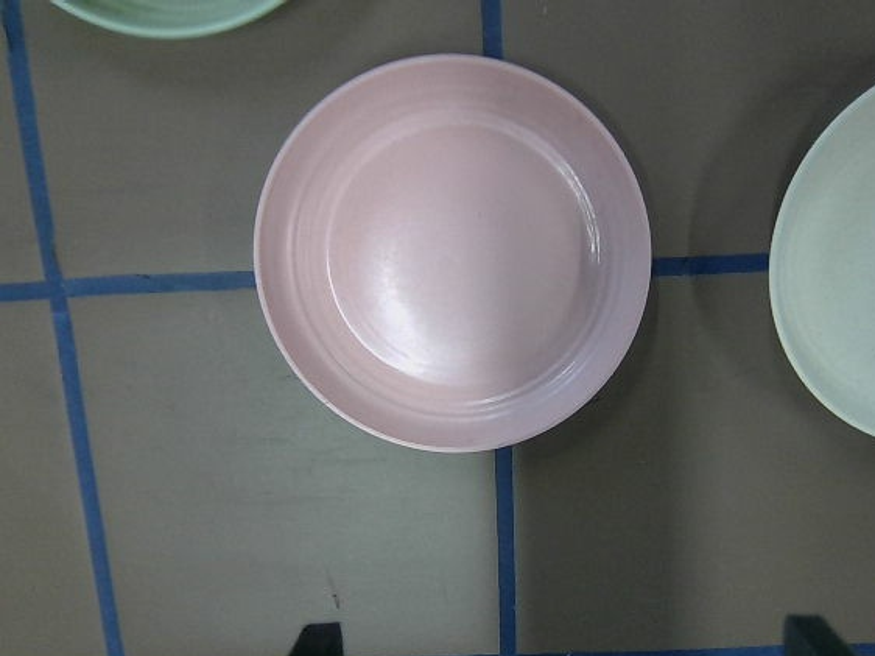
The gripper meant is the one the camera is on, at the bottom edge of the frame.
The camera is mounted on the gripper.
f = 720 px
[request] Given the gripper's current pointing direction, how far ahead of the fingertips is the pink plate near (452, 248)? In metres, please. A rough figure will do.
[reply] 0.24 metres
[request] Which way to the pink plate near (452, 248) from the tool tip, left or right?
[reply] left
